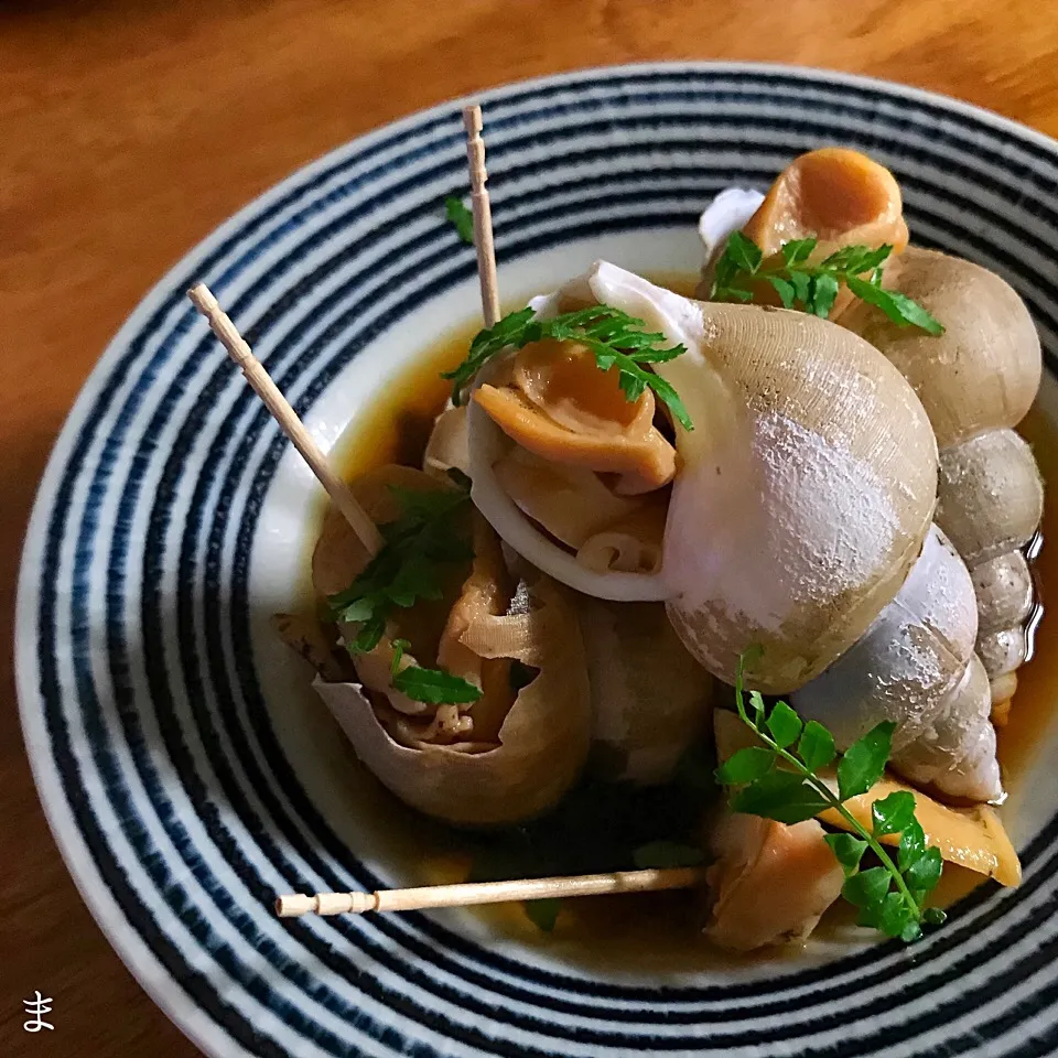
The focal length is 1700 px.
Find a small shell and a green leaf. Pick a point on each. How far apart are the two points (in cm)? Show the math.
Small shell: pixel (475, 648), depth ≈ 22.3 cm
Green leaf: pixel (593, 334), depth ≈ 20.4 cm
Difference across the image ≈ 4.2 cm
Depth difference = 22.3 - 20.4 = 1.9 cm
Straight-line distance = sqrt(difference across the image^2 + depth difference^2) = sqrt(4.2^2 + 1.9^2) = 4.6 cm
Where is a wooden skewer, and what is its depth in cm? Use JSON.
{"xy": [490, 894], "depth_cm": 21.7}
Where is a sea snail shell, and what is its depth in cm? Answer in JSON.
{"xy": [759, 484], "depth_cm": 20.4}
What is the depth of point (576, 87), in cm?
29.5
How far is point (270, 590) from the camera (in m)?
0.259
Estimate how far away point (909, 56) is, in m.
0.327
